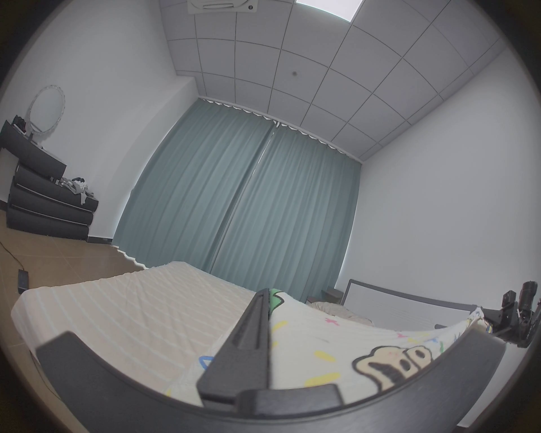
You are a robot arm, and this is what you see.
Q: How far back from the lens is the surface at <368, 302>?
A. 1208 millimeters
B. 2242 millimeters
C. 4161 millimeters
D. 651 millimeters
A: A
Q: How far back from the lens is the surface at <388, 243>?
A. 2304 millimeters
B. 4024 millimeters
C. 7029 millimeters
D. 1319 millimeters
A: D
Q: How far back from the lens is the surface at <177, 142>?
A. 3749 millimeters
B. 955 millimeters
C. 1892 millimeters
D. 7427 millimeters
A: C
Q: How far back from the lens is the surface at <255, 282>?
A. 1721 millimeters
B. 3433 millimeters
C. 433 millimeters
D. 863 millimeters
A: A
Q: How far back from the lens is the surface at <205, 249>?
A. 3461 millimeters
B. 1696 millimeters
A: B
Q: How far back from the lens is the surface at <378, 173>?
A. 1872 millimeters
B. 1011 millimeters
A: A
